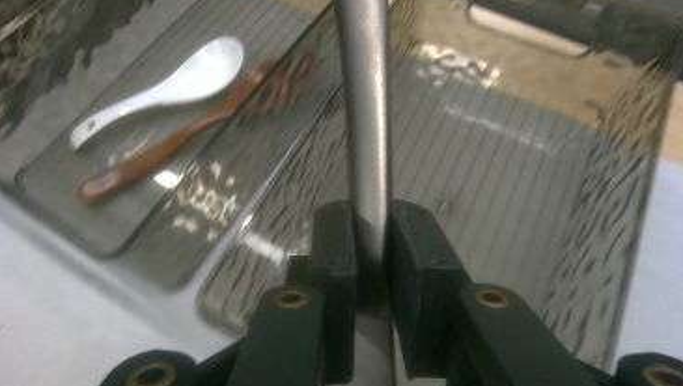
Prompt: Between the knife near (366,122) and the point at (56,36), which is nearer the lens?
(A) the point at (56,36) (B) the knife near (366,122)
Response: B

Prompt: What's the distance to the brown spoon near (191,129) from the camera position?
(A) 20.4 inches (B) 10.9 inches (C) 72.4 inches (D) 38.5 inches
Response: B

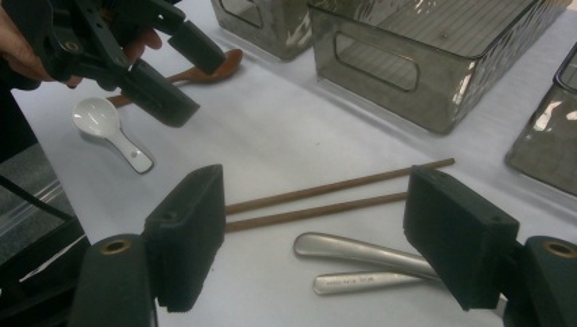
Prompt: Between the white spoon near (112,130) and the point at (177,96), which is nearer the lens?
(A) the white spoon near (112,130) (B) the point at (177,96)
Response: B

Prompt: What's the distance to the point at (206,145) from the camera position?
(A) 11.3 inches (B) 22.9 inches (C) 16.1 inches (D) 32.6 inches
Response: A

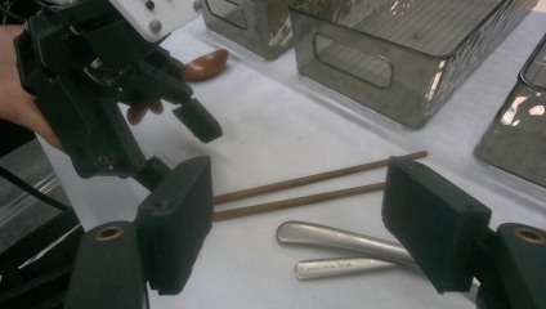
Prompt: Between the chopsticks near (309,180) and the point at (48,193), which is nearer the lens?
(A) the point at (48,193) (B) the chopsticks near (309,180)
Response: B

Prompt: What's the distance to the point at (113,108) from the camera position?
(A) 6.8 inches (B) 2.7 inches (C) 4.3 inches
Response: A

